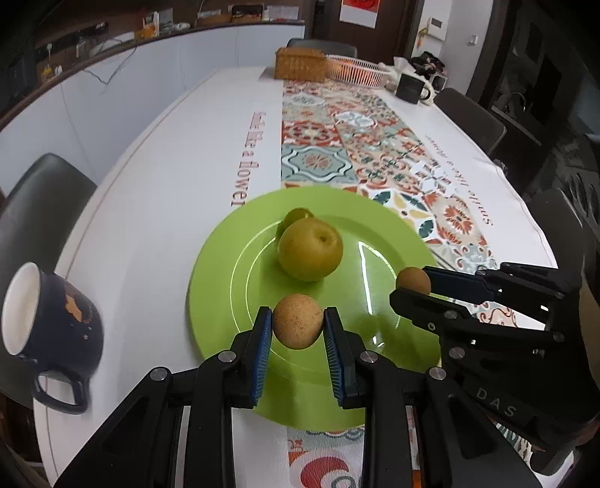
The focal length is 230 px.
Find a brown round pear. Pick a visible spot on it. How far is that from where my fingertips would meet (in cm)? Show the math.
Where the fingertips would meet: at (297, 315), depth: about 13.1 cm
Brown round pear: at (297, 326), depth: about 10.6 cm
Forward = object depth - fingertip depth = 10.6 - 13.1 = -2.5 cm
Right of the fingertips: about 0.0 cm
Down from the fingertips: about -0.1 cm
Straight-line distance = sqrt(forward^2 + right^2 + down^2) = sqrt((-2.5)^2 + 0.0^2 + (-0.1)^2) = 2.5 cm
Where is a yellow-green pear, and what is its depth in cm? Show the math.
Position in the image: (310, 249)
Edges: (291, 277), (329, 224)
Size in the image = sqrt((329 - 291)^2 + (277 - 224)^2) = 65 px
True size: about 4.8 cm
Depth = focal length * true size / size in the image = 230 * 4.8 / 65 = 17.0 cm
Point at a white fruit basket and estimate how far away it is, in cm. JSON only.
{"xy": [353, 69], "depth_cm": 54.9}
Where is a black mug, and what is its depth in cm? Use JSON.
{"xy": [410, 88], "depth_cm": 54.0}
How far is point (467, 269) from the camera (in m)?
0.22
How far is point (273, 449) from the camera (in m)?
0.12
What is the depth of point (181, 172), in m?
0.27
